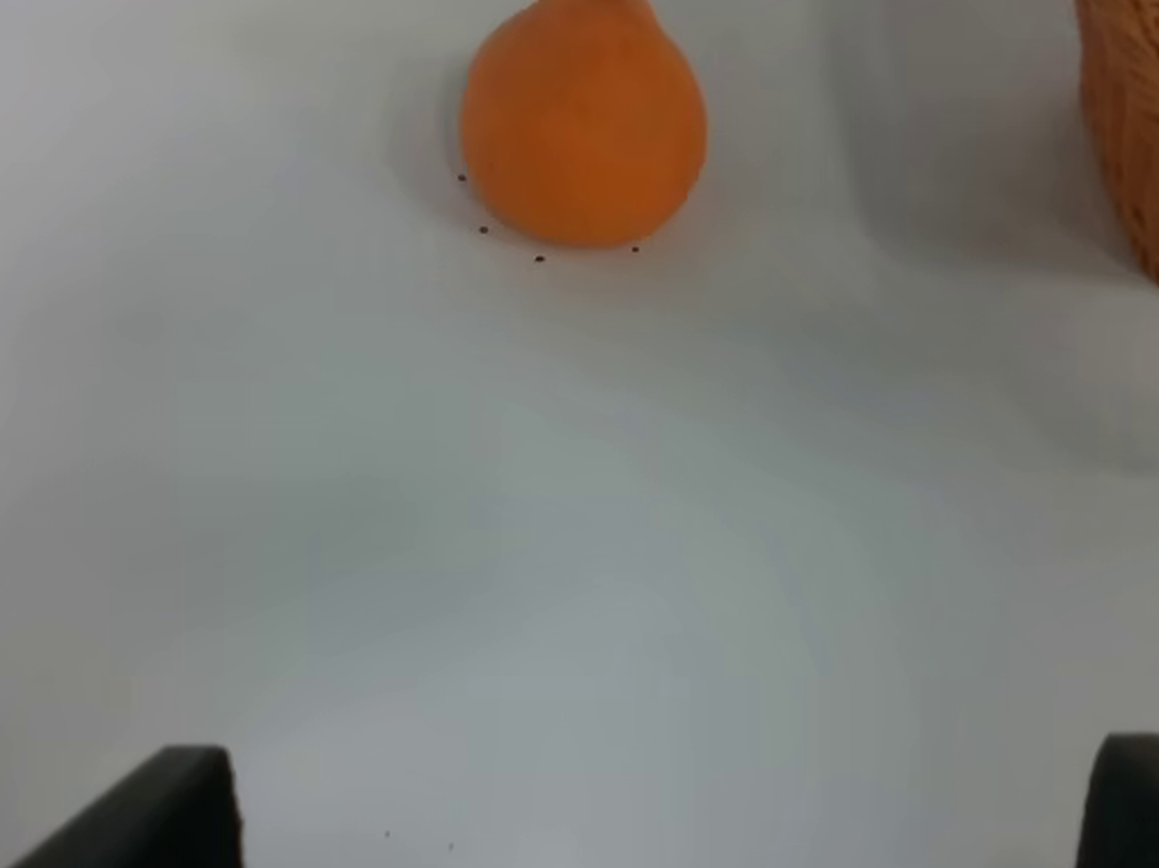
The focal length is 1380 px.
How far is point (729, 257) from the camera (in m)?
0.488
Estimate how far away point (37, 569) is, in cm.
41.5
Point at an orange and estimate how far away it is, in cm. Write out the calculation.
Location: (582, 122)
Opposite edges: (518, 11), (641, 239)
Size in pixels = √((641 - 518)² + (239 - 11)²) = 259 px
Real size ≈ 8.3 cm
Distance from the camera = focal length × real size / size in pixels = 1380 × 8.3 / 259 = 44.2 cm
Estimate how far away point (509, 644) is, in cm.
40.7
